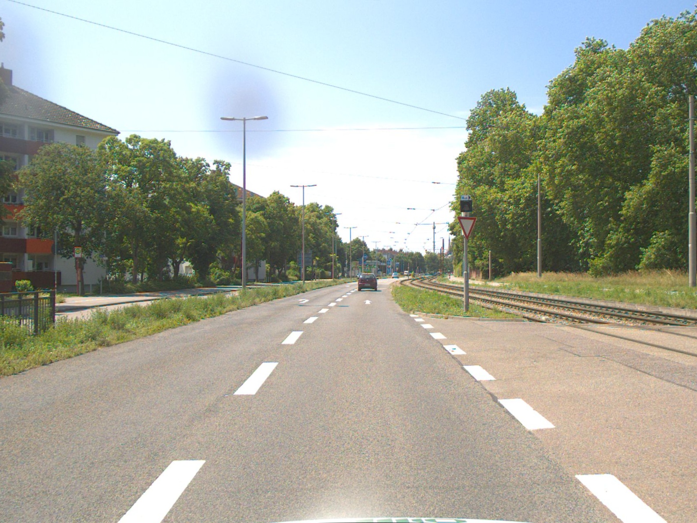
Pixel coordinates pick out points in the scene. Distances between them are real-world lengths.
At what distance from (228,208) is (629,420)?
71.9 m

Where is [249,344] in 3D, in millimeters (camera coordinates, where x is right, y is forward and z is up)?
(-2134, 15294, -1713)

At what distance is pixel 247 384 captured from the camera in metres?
9.53

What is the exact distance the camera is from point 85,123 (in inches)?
2605

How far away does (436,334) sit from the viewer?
17.1 metres

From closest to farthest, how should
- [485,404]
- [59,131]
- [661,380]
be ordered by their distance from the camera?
[485,404] < [661,380] < [59,131]

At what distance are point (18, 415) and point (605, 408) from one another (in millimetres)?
6271

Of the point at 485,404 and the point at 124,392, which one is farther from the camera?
the point at 124,392

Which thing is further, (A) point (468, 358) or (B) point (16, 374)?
(A) point (468, 358)

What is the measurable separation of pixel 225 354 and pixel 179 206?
5170 cm

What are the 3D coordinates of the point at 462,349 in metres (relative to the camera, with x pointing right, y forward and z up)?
(2.22, 13.63, -1.63)

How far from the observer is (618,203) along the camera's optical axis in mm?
58236

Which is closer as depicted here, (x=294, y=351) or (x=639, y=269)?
(x=294, y=351)

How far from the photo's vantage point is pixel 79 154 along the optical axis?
173ft

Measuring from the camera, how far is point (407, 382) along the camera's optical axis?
9629 millimetres

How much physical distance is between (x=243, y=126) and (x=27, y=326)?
2200 centimetres

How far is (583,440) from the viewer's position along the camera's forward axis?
6033 millimetres

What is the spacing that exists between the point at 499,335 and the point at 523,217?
64.2m

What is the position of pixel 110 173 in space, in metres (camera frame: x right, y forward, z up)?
(-17.89, 53.58, 6.29)

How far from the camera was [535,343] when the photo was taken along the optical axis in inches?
538

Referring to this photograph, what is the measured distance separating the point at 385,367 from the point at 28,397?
16.8ft

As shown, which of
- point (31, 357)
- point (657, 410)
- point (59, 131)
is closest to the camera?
point (657, 410)

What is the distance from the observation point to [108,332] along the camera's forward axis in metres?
16.0
